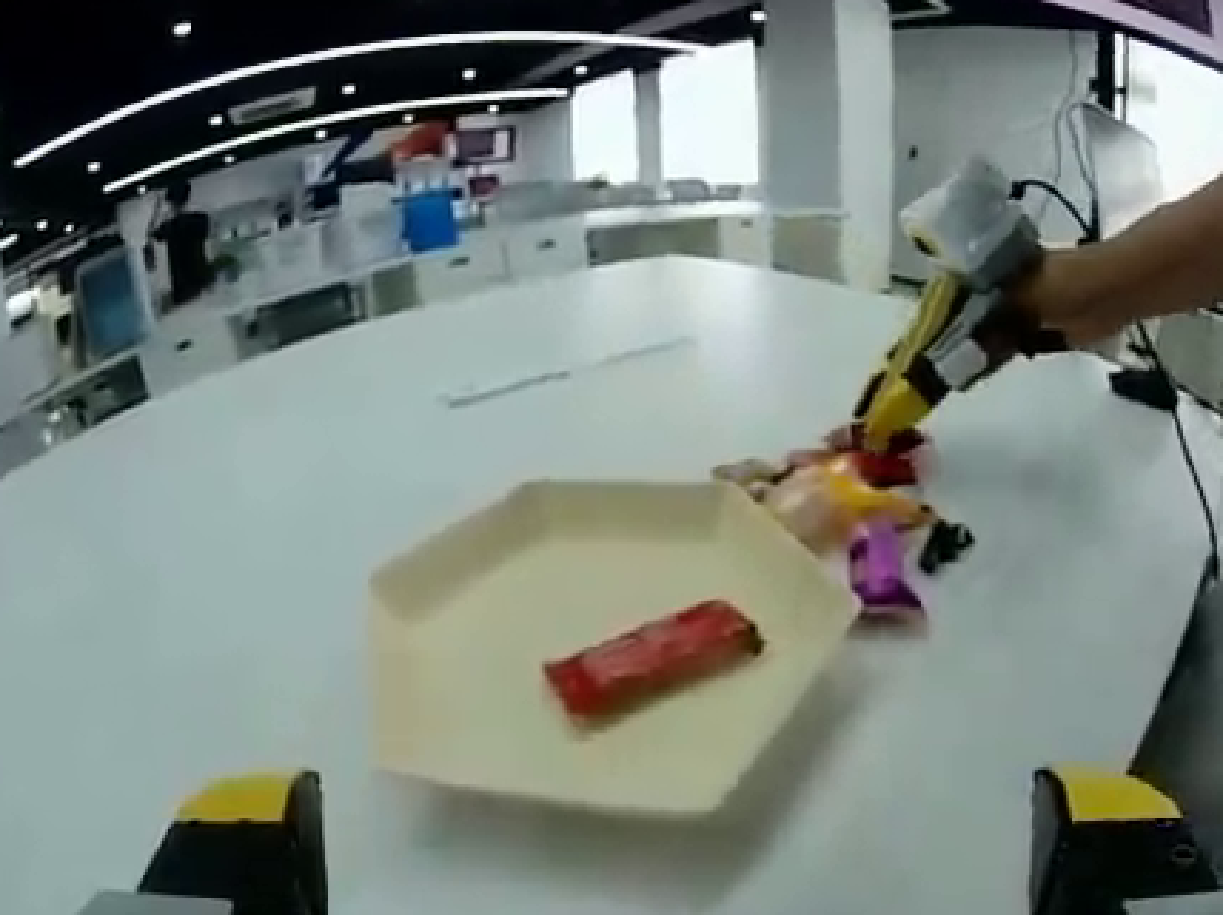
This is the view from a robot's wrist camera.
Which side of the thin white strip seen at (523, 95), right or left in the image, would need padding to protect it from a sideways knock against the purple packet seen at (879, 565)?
Right.
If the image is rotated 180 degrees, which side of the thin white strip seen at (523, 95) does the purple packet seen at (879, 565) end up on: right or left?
Left.
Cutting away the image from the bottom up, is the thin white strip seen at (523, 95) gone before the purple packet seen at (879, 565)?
No.
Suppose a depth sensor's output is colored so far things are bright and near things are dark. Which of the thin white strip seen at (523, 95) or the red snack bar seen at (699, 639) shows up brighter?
The thin white strip.
